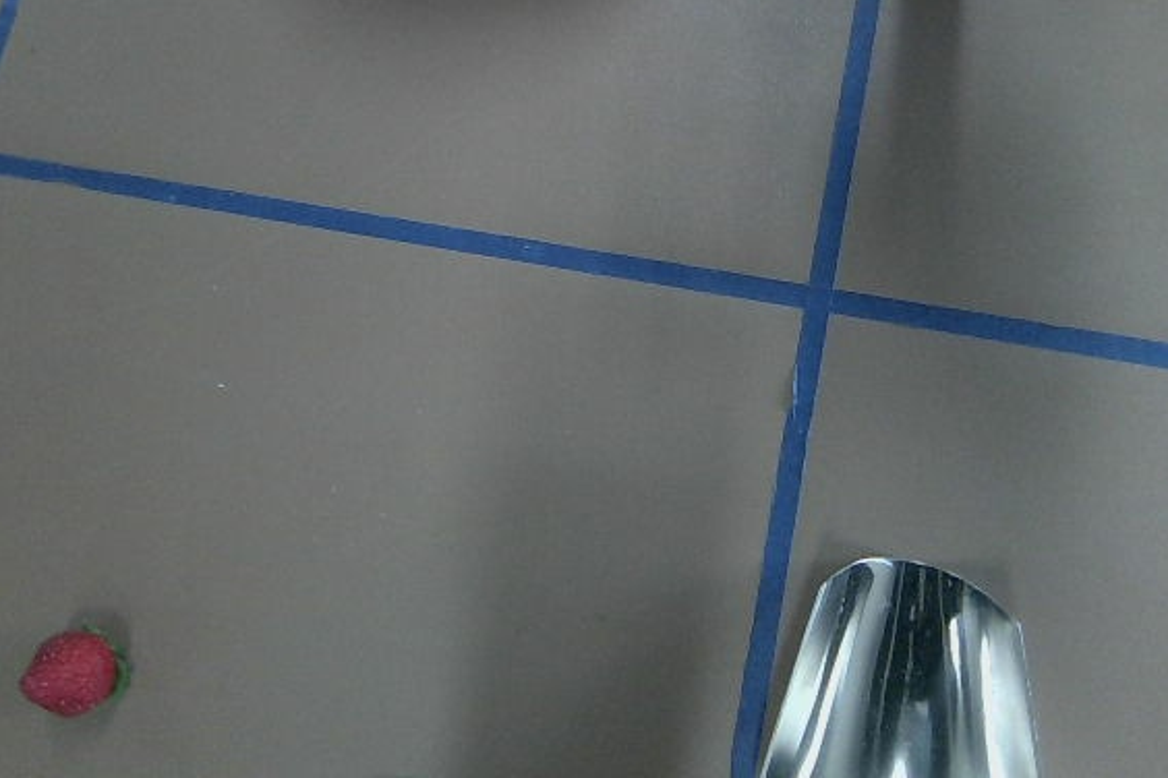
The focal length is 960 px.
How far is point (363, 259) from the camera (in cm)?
41.4
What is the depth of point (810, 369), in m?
0.383
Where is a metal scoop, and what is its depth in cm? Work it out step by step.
Position in the image: (910, 675)
Edges: (794, 668), (1024, 668)
Apparent span = 1024 − 794 = 230 px
Physical span ≈ 8.2 cm
Distance from the camera = focal length × physical span ÷ apparent span = 960 × 8.2 ÷ 230 = 34.2 cm
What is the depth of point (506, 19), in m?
0.429
